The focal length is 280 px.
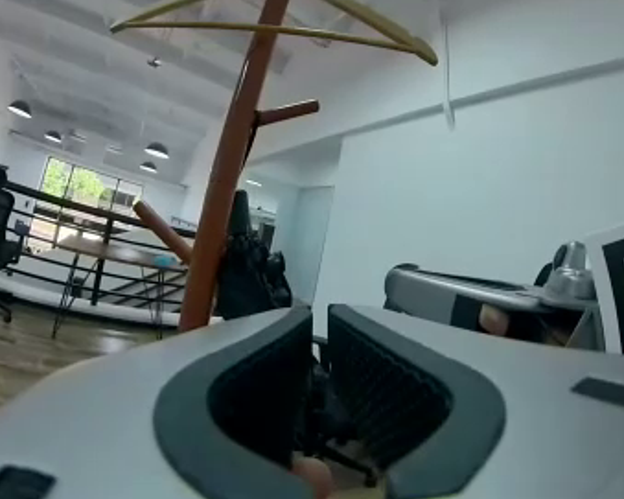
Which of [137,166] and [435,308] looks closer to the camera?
[435,308]

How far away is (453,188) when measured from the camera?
4.893 ft

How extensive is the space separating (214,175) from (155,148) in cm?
537.9

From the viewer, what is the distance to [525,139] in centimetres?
116.2

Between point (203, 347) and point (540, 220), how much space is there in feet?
4.998

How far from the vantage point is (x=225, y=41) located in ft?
9.322

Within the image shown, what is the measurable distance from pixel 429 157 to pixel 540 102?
0.732 m

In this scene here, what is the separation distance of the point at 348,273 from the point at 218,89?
12.119 ft

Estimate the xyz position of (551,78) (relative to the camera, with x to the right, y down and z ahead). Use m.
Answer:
(1.284, -0.810, 0.998)

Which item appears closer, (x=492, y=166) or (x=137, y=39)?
(x=492, y=166)

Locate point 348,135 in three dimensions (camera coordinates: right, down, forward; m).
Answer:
(0.328, -0.985, 2.263)

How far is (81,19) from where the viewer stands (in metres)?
2.258

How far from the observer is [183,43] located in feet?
9.509

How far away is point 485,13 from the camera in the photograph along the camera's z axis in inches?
48.31

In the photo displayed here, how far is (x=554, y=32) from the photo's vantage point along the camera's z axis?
3.005ft

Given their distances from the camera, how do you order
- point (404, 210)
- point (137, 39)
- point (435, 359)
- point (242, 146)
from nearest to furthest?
point (435, 359)
point (242, 146)
point (404, 210)
point (137, 39)

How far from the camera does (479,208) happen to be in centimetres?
136.5

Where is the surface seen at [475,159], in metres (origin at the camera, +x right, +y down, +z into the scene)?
(0.941, -0.472, 1.388)

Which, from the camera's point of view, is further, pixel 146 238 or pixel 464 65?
pixel 146 238

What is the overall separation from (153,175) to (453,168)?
5.074m

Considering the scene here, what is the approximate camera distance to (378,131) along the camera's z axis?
78.48 inches

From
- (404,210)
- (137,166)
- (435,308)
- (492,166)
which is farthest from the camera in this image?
(137,166)

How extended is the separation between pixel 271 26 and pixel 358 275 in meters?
1.828
